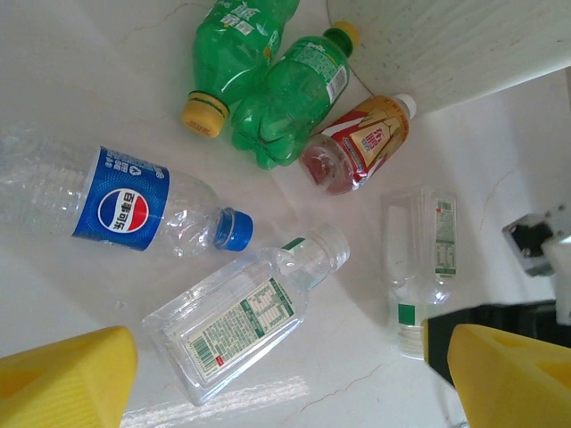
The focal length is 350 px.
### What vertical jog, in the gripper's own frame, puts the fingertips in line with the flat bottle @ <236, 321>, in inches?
For the arm to point straight at the flat bottle @ <236, 321>, its up/down shift in the gripper's frame is 3.2 inches down.

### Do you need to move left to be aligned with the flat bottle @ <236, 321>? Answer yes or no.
yes

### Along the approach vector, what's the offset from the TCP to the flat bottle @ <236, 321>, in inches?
The axial distance from the jaws to the flat bottle @ <236, 321> is 3.8 inches.

